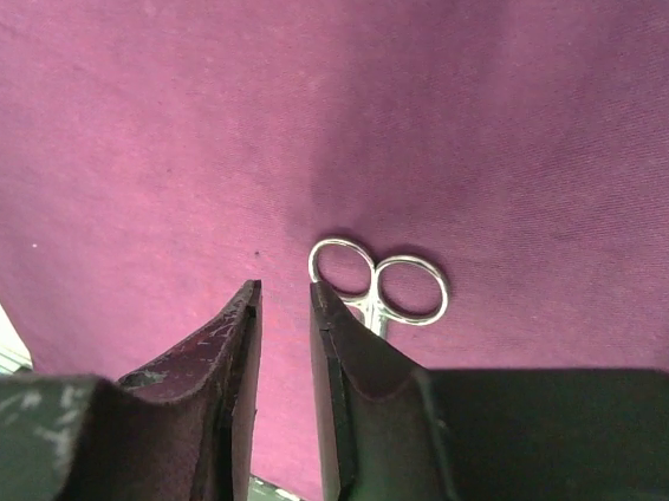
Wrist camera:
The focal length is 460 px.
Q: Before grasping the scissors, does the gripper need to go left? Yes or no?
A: no
